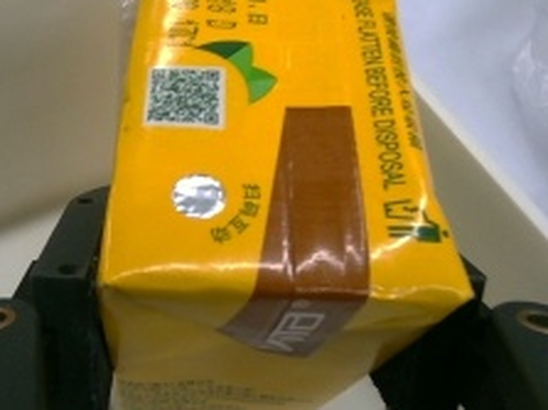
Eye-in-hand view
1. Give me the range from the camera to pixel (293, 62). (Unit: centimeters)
8.2
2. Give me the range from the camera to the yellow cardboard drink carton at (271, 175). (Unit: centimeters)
7.1
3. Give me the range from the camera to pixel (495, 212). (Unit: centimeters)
12.3
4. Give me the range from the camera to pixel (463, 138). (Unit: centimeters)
12.4
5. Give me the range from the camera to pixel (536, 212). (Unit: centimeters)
12.0
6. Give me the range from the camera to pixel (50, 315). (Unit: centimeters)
7.1
